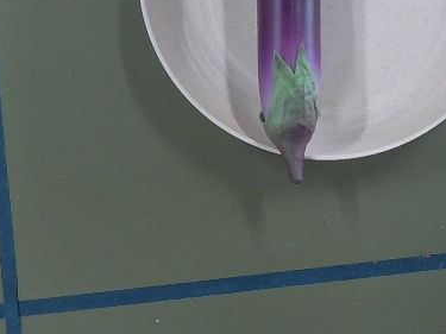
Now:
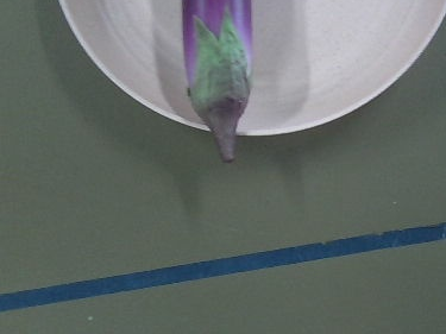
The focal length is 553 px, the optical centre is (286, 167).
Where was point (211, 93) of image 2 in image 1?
[285, 120]
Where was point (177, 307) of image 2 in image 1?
[236, 314]
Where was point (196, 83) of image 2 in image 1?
[272, 110]
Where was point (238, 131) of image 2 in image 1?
[306, 155]
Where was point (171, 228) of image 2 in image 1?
[234, 241]
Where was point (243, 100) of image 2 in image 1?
[312, 127]
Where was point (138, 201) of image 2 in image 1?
[205, 215]
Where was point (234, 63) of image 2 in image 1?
[307, 94]
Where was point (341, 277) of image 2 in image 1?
[389, 294]
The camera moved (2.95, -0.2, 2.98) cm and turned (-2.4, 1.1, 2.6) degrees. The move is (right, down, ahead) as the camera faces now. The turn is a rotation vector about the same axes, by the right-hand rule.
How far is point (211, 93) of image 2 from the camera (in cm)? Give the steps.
In image 1: (285, 120)
Lens distortion: small
With the camera's turn undone = (285, 120) rotated by (2.4, -1.1, -2.6) degrees = (272, 97)
Parallax in x = 272 - 211 = 61 px
Pixels from centre = 272 - 286 = -14 px
Depth = (focal length · move right - pixels from centre · move ahead) / parallax = (553 · 2.95 - (-14) · 2.98) / 61 = (1631.35 - (-41.72)) / 61 = 1673.07 / 61 = 27.4 cm
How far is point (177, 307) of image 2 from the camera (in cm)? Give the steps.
In image 1: (236, 314)
Lens distortion: small
With the camera's turn undone = (236, 314) rotated by (2.4, -1.1, -2.6) degrees = (232, 292)
Parallax in x = 232 - 177 = 55 px
Pixels from centre = 232 - 286 = -54 px
Depth = (focal length · move right - pixels from centre · move ahead) / parallax = (553 · 2.95 - (-54) · 2.98) / 55 = (1631.35 - (-160.92)) / 55 = 1792.27 / 55 = 32.6 cm
